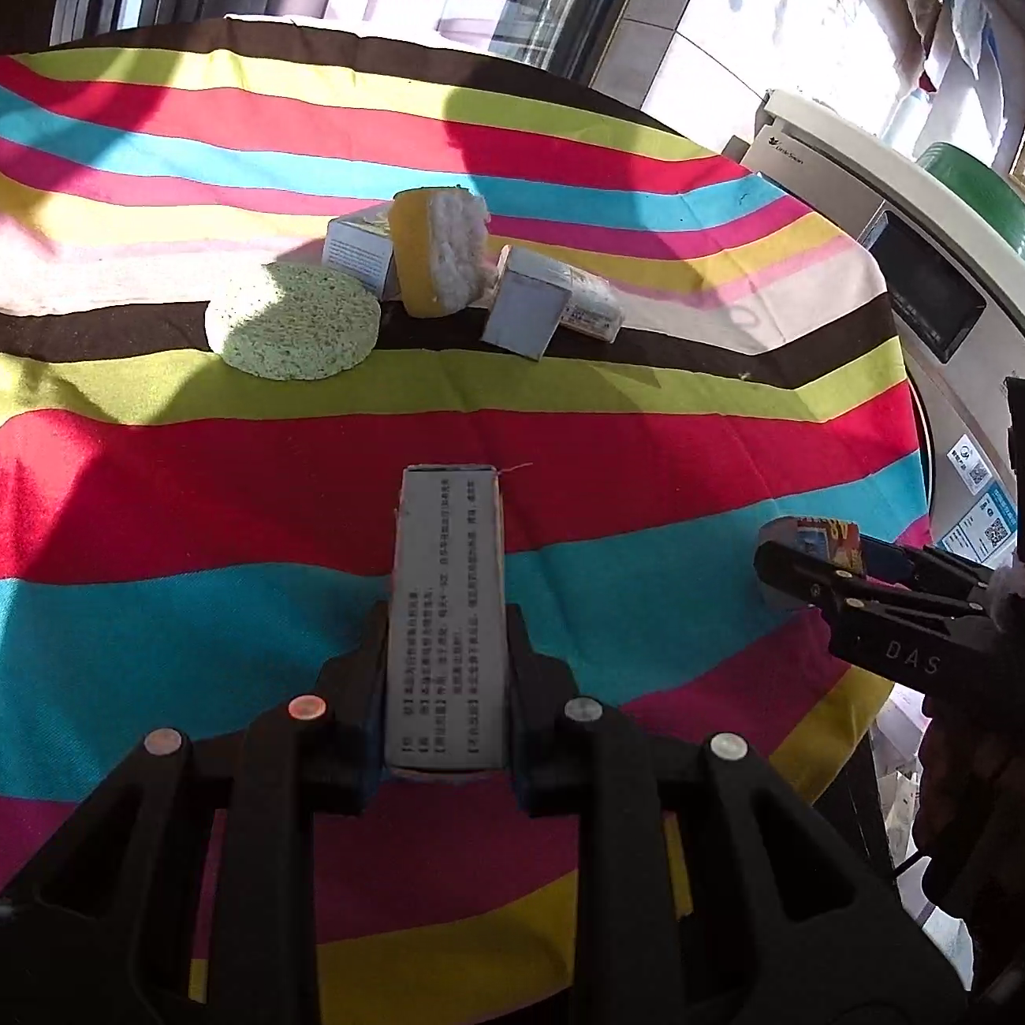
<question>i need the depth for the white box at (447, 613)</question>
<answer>10.5 centimeters.</answer>
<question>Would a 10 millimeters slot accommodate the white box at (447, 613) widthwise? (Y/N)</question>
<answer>N.</answer>
